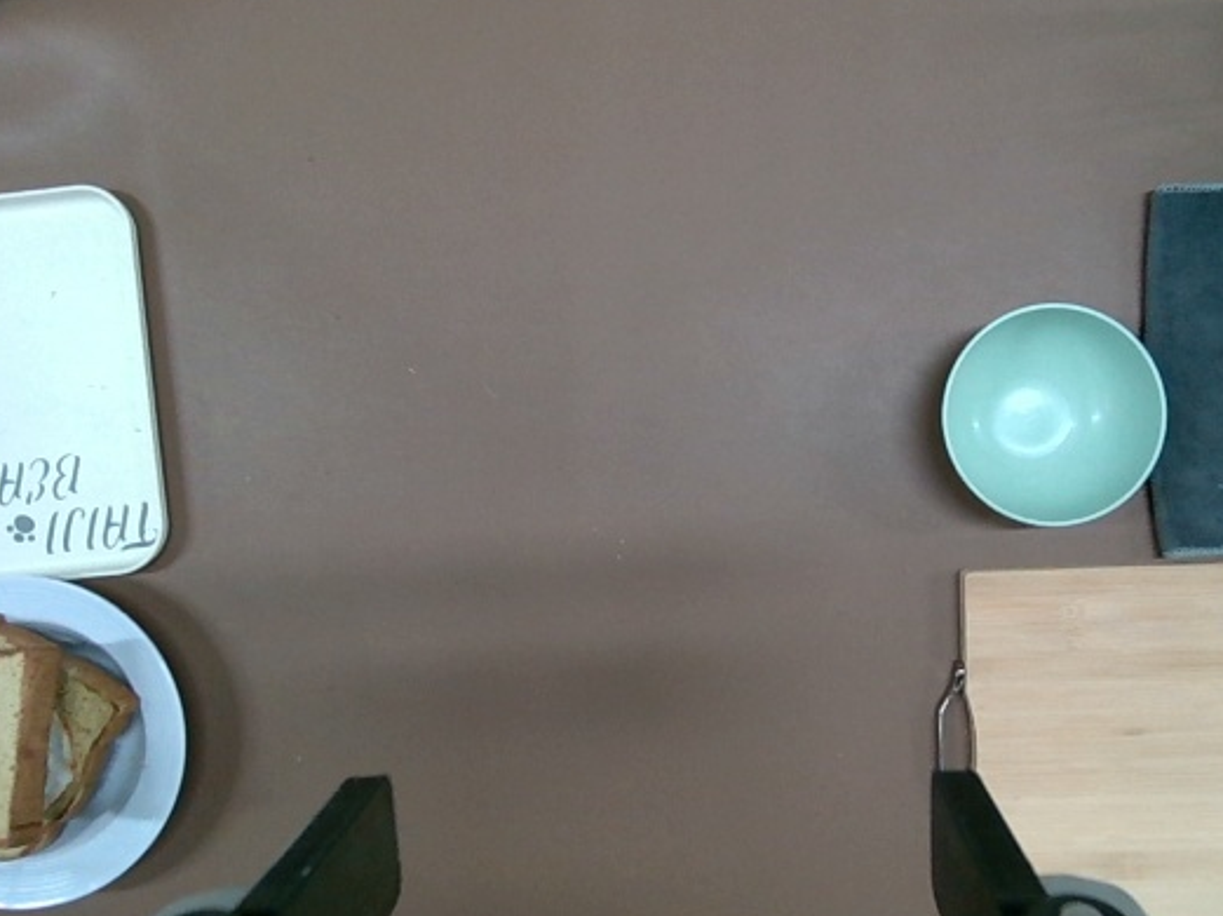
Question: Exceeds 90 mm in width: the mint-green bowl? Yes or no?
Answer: Yes.

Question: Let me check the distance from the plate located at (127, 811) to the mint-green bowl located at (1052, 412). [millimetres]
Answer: Around 664 mm, point to point.

